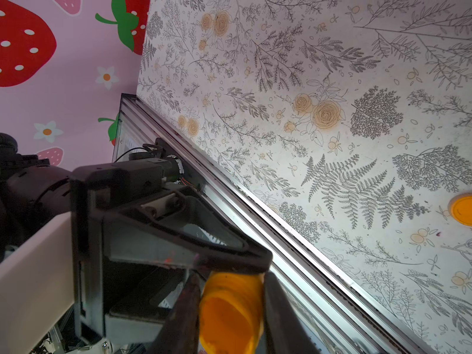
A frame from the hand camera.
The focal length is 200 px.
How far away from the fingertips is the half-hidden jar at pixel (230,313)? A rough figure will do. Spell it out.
Sixteen millimetres

